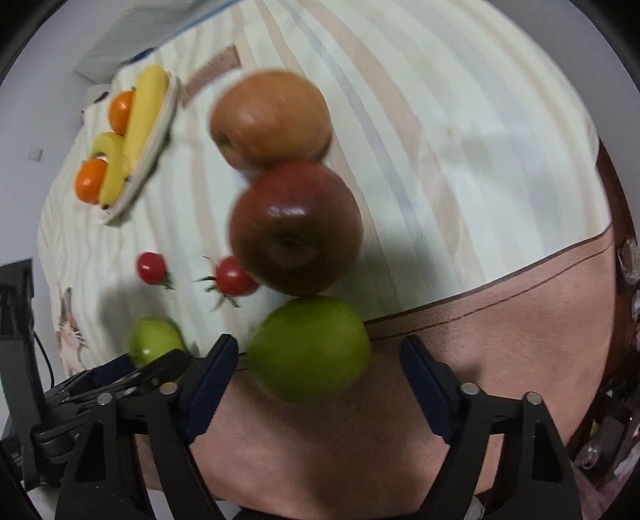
> Is the white plate located at column 160, row 132 further back in the scene than the dark red apple located at column 296, row 228? Write 1 for yes and 0 for no.
1
